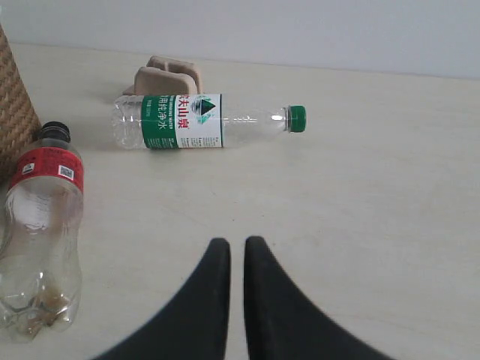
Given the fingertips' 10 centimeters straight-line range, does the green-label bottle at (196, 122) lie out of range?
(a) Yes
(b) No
a
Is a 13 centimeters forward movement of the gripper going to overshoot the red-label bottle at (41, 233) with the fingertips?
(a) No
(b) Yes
a
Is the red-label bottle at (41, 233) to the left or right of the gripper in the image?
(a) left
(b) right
a
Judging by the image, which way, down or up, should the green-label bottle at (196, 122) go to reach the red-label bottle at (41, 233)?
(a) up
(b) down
b
